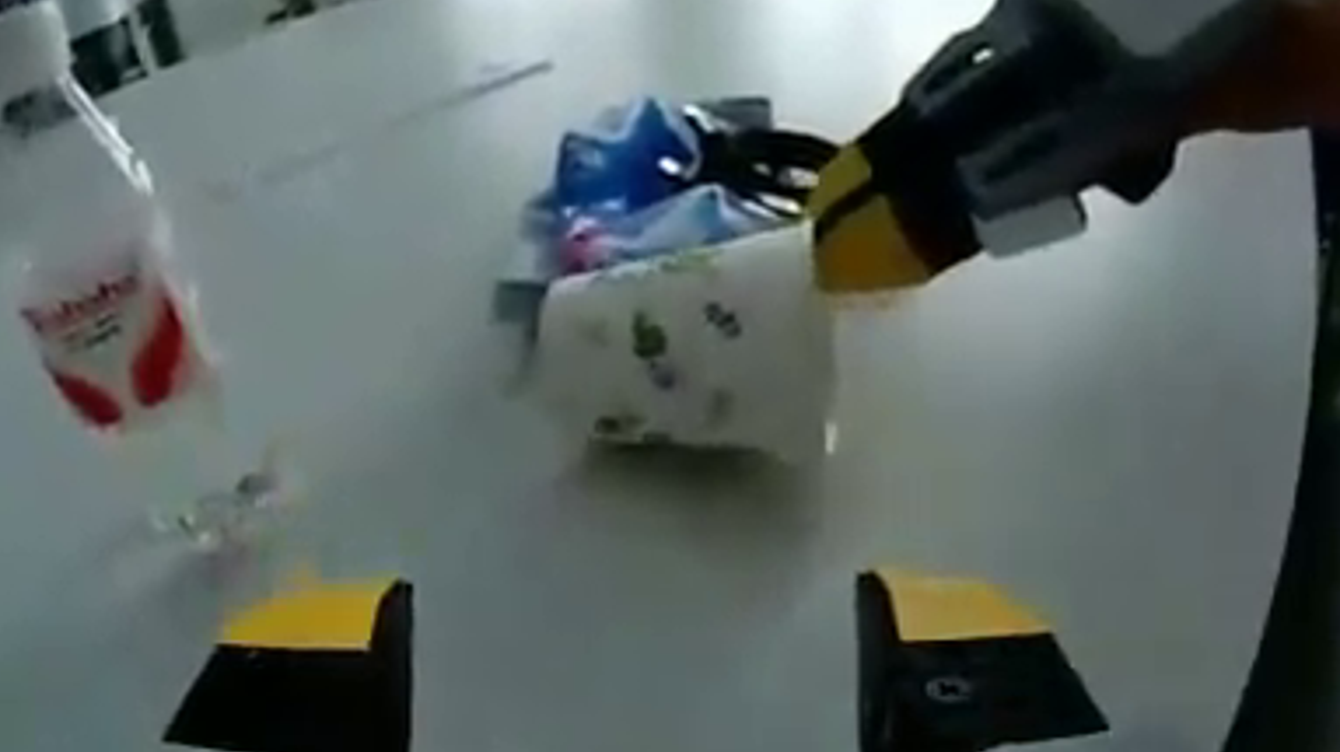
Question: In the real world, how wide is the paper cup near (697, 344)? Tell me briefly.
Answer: Somewhere near 55 mm.

